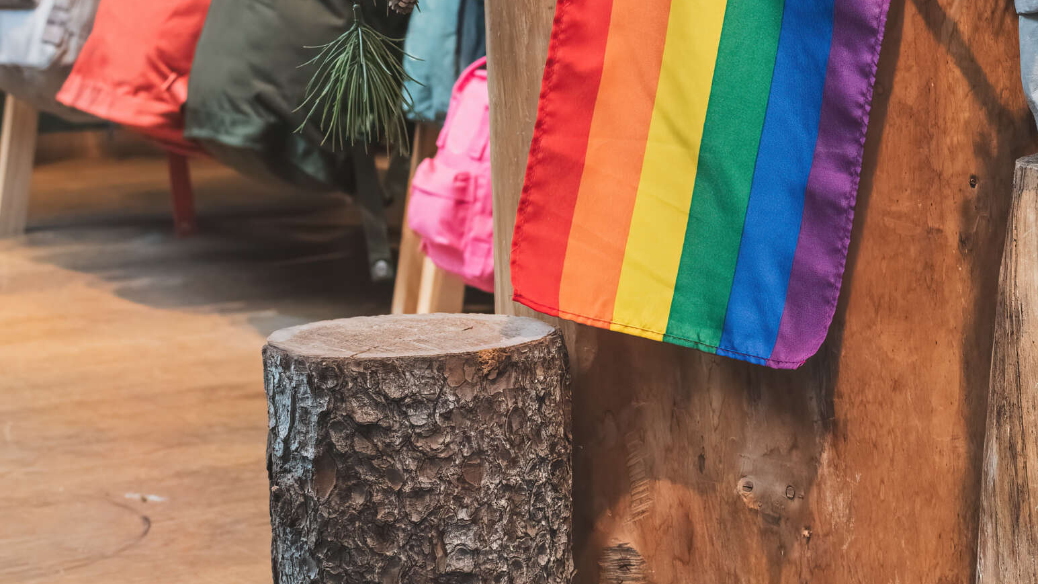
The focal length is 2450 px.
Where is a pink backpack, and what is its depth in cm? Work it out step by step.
Location: (459, 187)
Edge pixels: (455, 273), (468, 65)
Span in pixels = √((468 − 455)² + (273 − 65)²) = 208 px
Real span ≈ 24.3 cm
Distance from the camera = focal length × real span ÷ span in pixels = 2450 × 24.3 ÷ 208 = 286.2 cm
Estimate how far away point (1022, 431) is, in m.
1.921
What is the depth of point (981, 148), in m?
2.087
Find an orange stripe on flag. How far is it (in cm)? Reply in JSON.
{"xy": [630, 67], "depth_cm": 205.6}
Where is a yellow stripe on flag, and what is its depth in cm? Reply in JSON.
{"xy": [683, 80], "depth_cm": 204.2}
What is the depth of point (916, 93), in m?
2.067
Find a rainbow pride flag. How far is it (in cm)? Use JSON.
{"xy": [709, 88], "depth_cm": 203.5}
